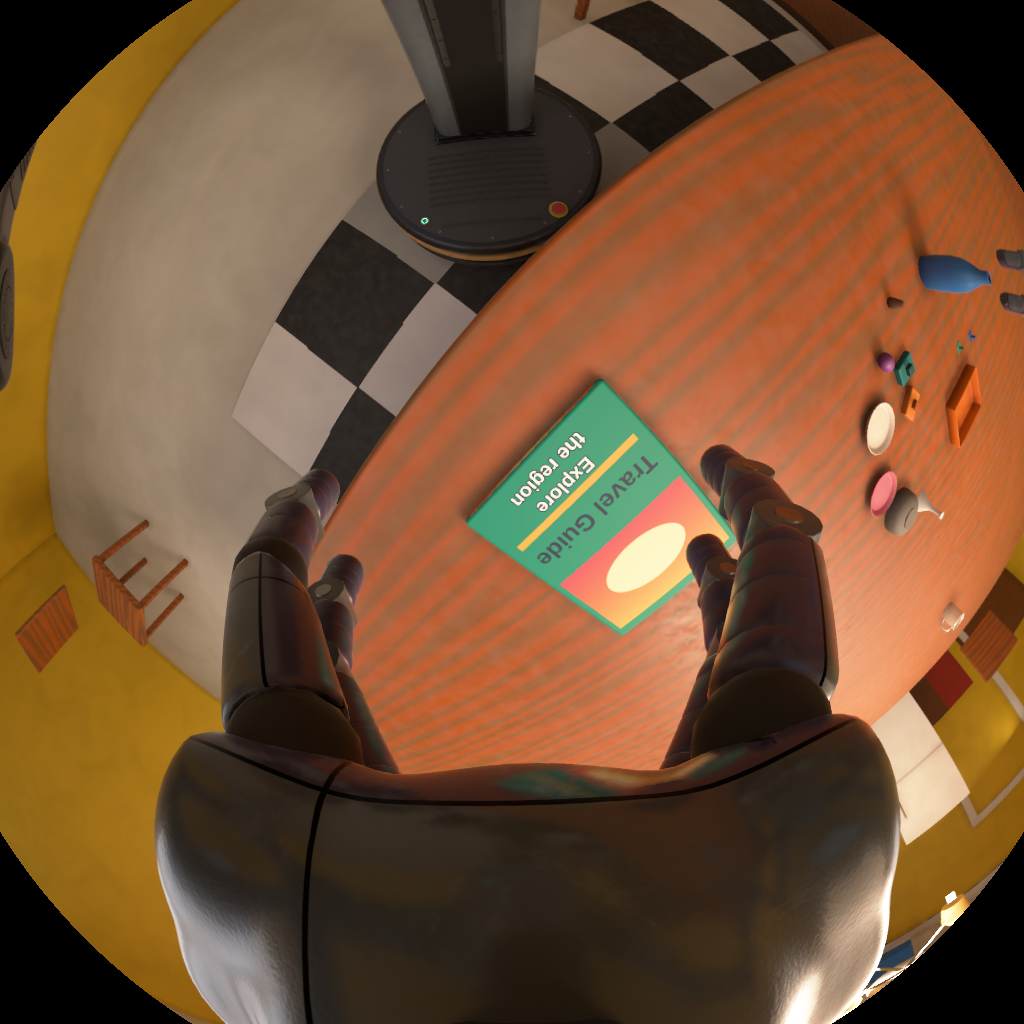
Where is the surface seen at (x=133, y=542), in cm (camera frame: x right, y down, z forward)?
(-251.0, 20.2, 146.7)

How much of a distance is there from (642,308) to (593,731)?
875 mm

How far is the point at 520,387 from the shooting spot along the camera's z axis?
16.65 inches

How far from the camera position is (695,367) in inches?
15.87

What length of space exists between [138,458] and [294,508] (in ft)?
7.468

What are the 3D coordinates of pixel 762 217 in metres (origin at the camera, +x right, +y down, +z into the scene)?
(0.342, -0.403, 0.295)

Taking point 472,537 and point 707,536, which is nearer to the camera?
point 707,536

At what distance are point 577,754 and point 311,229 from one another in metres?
1.861

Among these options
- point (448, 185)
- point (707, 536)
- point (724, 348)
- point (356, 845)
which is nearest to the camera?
point (356, 845)

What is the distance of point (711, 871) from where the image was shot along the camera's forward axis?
15mm

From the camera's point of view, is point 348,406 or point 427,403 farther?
point 348,406

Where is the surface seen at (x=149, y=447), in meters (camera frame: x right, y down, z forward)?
(-1.880, -0.334, 1.195)

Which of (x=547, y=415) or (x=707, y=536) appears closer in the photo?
(x=707, y=536)

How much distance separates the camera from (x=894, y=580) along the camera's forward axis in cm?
58.2

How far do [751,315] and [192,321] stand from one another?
6.068 ft

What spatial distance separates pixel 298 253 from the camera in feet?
2.949

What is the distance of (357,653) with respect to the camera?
640 mm

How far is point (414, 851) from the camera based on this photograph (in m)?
0.019

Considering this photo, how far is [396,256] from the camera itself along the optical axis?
0.929 m

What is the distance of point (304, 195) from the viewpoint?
2.597 ft

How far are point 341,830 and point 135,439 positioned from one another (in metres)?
2.345

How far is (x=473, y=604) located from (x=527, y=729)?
0.417 meters

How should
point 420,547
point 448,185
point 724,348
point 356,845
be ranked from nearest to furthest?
point 356,845
point 724,348
point 420,547
point 448,185
